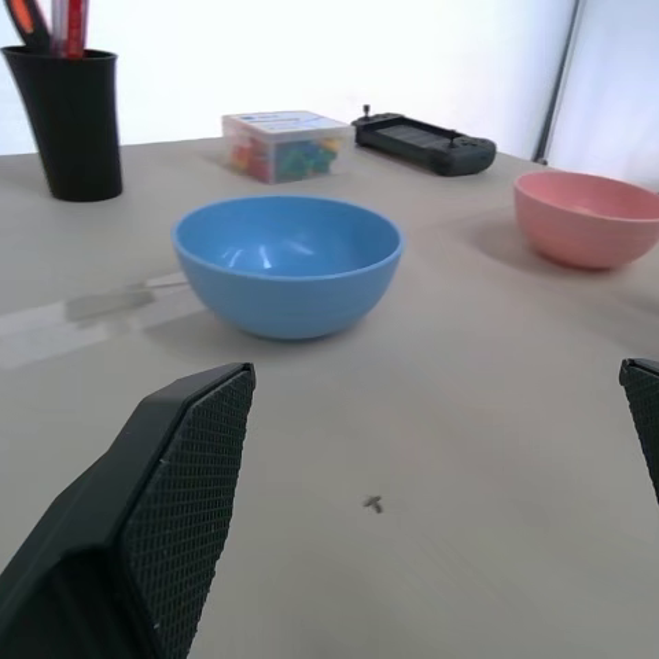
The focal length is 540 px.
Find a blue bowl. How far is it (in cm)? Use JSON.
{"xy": [287, 262], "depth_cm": 38.9}
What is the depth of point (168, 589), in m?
0.066
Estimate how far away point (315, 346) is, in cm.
32.7
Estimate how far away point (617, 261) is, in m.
0.446
